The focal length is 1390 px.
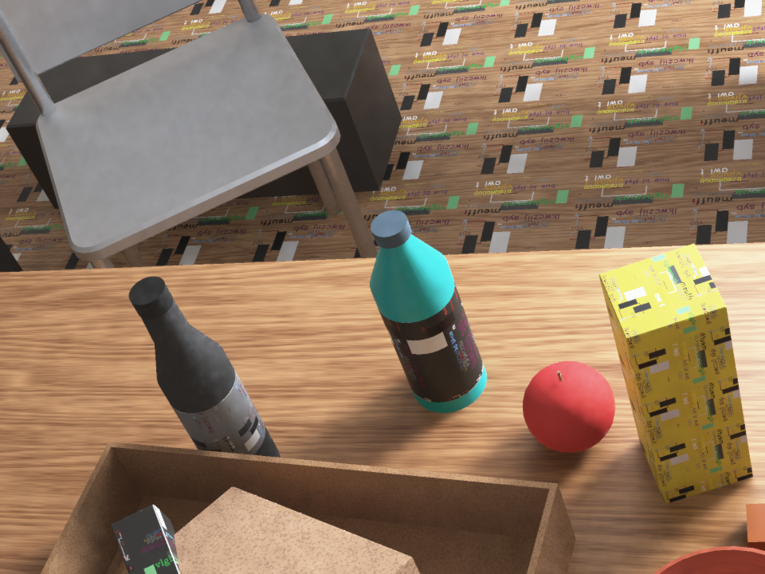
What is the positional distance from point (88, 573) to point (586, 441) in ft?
1.411

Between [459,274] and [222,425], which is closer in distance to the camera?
[222,425]

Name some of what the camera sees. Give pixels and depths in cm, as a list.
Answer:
- bottle [425, 317]: 112.9 cm

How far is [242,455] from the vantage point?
1144 millimetres

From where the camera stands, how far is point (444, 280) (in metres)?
1.124

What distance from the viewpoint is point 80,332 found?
142.1 cm

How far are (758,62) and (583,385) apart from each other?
1.697m

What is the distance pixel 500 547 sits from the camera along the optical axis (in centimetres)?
110.0

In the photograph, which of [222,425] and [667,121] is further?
[667,121]

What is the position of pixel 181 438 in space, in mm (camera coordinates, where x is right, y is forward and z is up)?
(-185, 1280, -140)

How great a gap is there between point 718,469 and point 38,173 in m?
2.063

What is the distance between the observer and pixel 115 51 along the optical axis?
3.301 m

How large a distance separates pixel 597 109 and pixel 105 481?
1.694 metres

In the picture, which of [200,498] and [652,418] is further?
[200,498]

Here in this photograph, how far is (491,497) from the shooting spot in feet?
3.511

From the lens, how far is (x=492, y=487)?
106.0cm

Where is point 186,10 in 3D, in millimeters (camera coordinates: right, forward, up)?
(-469, 3338, 662)

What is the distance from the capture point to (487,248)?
2.491m
